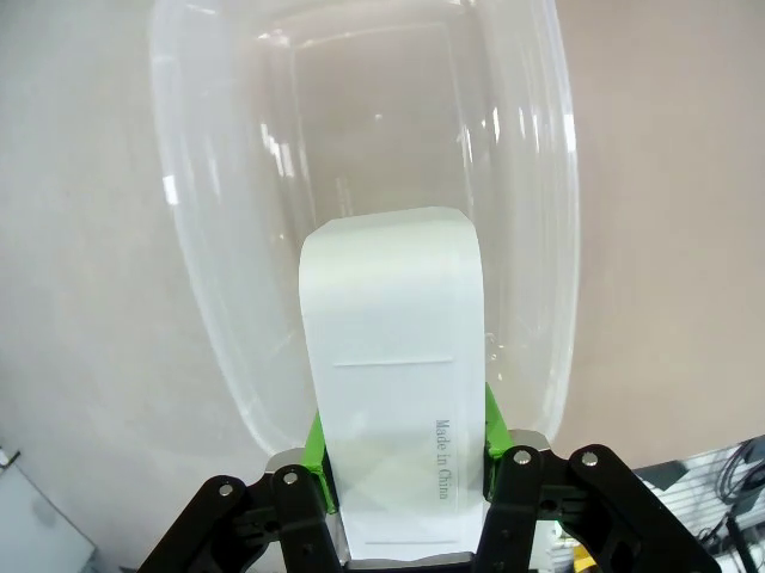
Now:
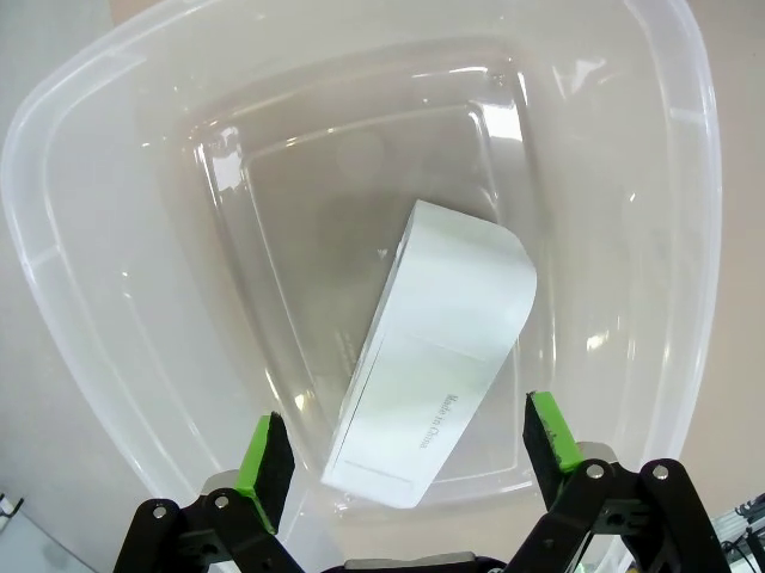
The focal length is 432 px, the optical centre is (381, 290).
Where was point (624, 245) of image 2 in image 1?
[558, 128]
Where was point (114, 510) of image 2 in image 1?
[121, 385]
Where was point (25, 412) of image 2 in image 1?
[62, 279]
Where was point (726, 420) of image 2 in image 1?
[680, 325]
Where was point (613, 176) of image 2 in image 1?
[545, 75]
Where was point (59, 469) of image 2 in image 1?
[79, 341]
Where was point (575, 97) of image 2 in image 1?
[515, 20]
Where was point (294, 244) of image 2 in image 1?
[316, 110]
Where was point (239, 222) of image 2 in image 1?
[280, 94]
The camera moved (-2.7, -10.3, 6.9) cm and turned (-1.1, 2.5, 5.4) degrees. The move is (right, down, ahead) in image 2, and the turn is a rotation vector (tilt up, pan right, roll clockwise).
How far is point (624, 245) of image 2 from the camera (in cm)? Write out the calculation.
Same point in image 1: (558, 128)
Lens distortion: too large to triangulate
Depth by eye ≈ 19.7 cm
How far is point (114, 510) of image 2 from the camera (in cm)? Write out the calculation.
Same point in image 1: (121, 385)
Lens distortion: too large to triangulate
Depth by eye ≈ 35.5 cm
